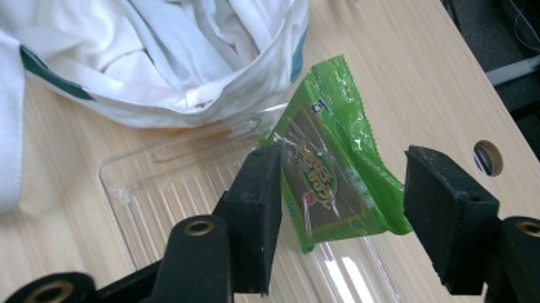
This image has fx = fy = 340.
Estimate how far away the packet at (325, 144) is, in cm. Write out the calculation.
True size ≈ 10.8 cm
Opposite edges: (303, 81), (359, 236)
Apparent size = √((359 - 303)² + (236 - 81)²) = 165 px
Distance = focal length · true size / apparent size = 340 · 10.8 / 165 = 22.3 cm
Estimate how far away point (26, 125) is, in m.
0.27
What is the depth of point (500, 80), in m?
1.40
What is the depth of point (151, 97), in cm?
26.7
